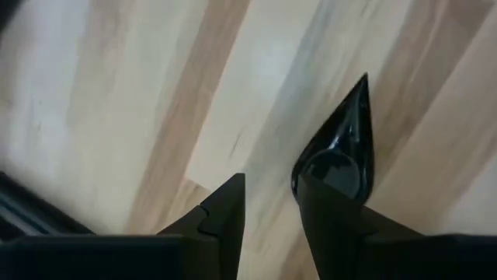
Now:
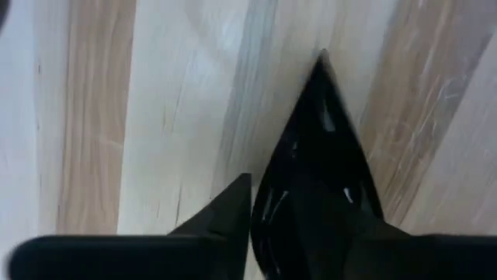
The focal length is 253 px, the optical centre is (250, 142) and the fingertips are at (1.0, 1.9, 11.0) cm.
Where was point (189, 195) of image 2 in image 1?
[241, 145]
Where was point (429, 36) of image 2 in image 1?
[416, 58]
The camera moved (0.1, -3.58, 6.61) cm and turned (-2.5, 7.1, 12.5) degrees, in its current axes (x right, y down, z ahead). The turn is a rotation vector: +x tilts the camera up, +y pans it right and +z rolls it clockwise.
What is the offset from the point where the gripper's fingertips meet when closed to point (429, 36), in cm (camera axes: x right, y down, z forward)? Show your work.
Match in image 1: (416, 58)
Lens distortion: small
Without the rotation = (416, 58) rotated by (2.5, -7.1, -12.5) degrees = (355, 22)
Parallax in x = 355 - 429 = -74 px
Pixels from centre = 355 - 250 = 105 px
Depth = (focal length · move right - pixels from centre · move ahead) / parallax = (253 · 0.1 - 105 · 6.61) / (-74) = (25.3 - 694.05) / (-74) = -668.75 / (-74) = 9.0 cm
Right of the camera ≈ 6.5 cm
Down from the camera ≈ -3.9 cm
Offset = (right, down, depth) - fingertips = (6.5, -3.9, 9.0) - (1.0, 1.9, 11.0) = (5.5, -5.8, -2.0) cm
Would the fingertips close on that exact spot? no
